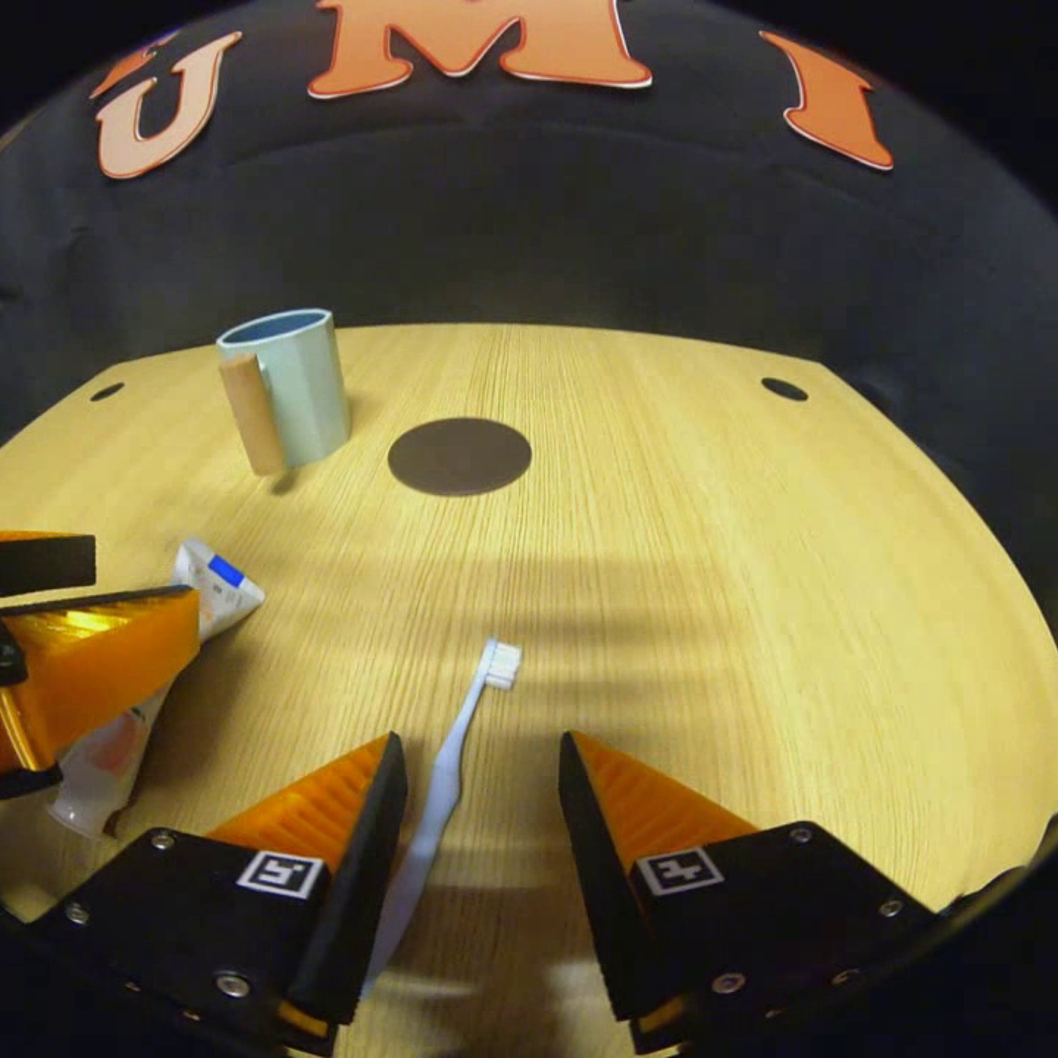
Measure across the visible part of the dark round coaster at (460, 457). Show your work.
Real span ≈ 8.6 cm
Opposite edges: (388, 456), (531, 456)
Span in pixels = 531 - 388 = 143 px
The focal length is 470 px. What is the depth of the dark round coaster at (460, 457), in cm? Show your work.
Distance from the camera = focal length · real span / span in pixels = 470 · 8.6 / 143 = 28.3 cm
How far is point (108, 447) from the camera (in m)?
0.337
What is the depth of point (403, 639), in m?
0.186
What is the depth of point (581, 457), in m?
0.276
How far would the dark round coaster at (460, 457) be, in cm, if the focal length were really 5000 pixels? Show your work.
Distance from the camera = focal length · real span / span in pixels = 5000 · 8.6 / 143 = 300.7 cm
